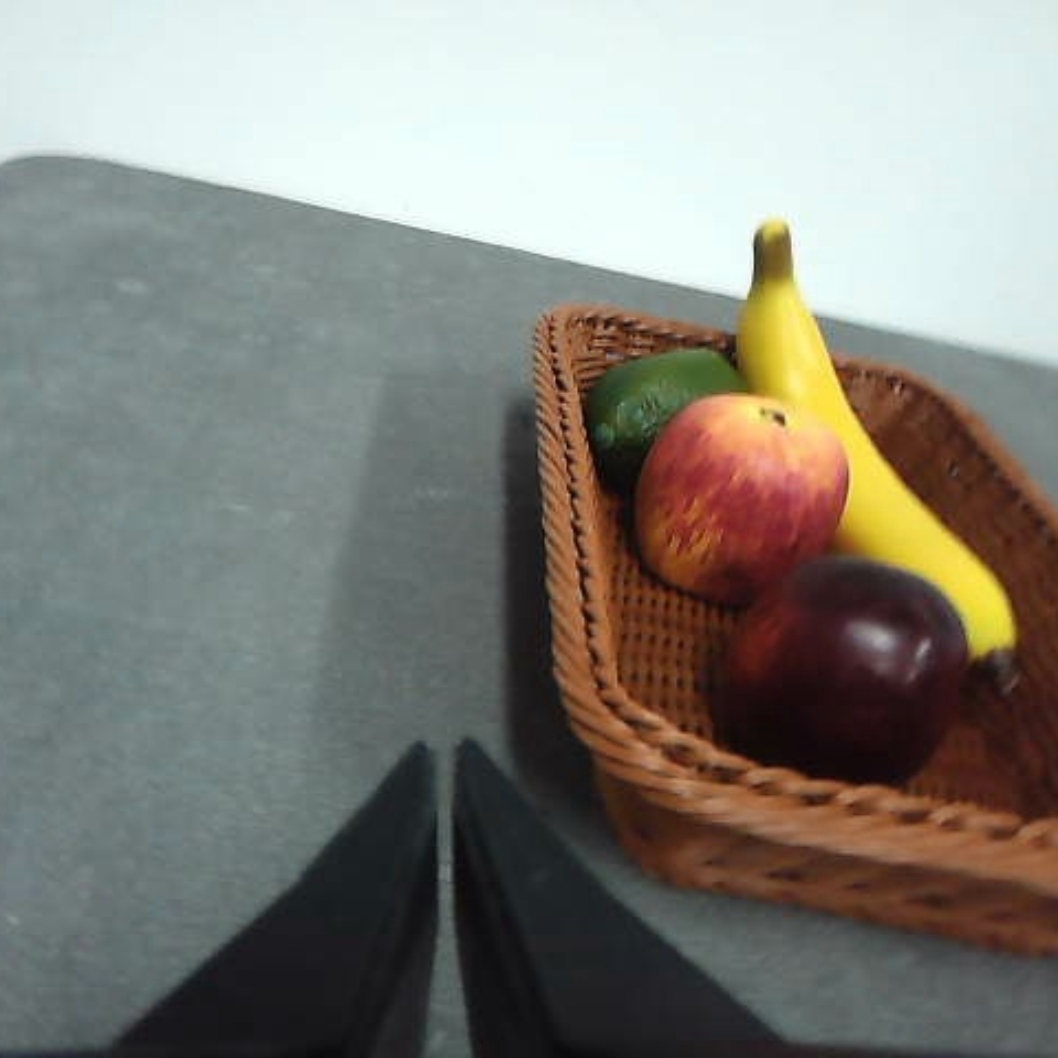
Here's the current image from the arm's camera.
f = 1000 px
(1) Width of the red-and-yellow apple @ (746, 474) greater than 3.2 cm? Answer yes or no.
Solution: Yes.
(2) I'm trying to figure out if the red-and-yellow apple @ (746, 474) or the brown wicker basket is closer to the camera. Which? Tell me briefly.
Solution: The brown wicker basket is in front.
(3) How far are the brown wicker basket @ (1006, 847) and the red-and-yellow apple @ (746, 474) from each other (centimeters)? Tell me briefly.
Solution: Close to 14.1 cm.
